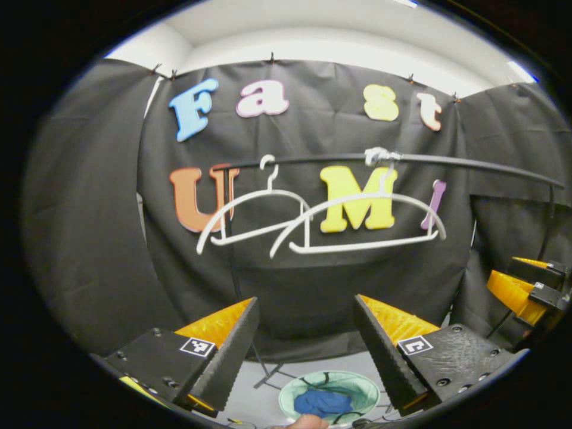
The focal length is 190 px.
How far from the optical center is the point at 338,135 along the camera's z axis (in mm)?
684

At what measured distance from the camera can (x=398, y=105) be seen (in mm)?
641

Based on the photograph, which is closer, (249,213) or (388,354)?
(388,354)

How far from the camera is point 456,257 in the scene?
2.160 ft

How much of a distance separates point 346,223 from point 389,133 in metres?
0.50

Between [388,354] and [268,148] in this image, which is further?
[268,148]

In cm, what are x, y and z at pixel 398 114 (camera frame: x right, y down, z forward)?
(50.4, -53.5, 65.2)

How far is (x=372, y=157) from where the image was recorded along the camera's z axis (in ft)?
0.88

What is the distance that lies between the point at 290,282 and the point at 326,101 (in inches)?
34.53

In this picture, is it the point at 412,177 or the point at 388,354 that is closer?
the point at 388,354

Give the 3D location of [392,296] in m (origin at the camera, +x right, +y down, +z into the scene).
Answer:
(0.508, 0.454, 0.736)

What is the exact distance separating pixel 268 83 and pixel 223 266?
90.2 centimetres

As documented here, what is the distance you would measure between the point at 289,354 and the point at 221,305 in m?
0.52

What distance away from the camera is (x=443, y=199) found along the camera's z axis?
0.67 m

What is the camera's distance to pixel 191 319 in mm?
767

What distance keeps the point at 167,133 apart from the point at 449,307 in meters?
1.78

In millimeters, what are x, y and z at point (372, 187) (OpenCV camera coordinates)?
(342, -126, 699)

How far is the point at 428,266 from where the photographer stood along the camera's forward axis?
2.299ft

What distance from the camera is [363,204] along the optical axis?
709mm

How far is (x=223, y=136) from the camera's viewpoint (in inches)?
26.30

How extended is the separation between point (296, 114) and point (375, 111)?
35.3 cm
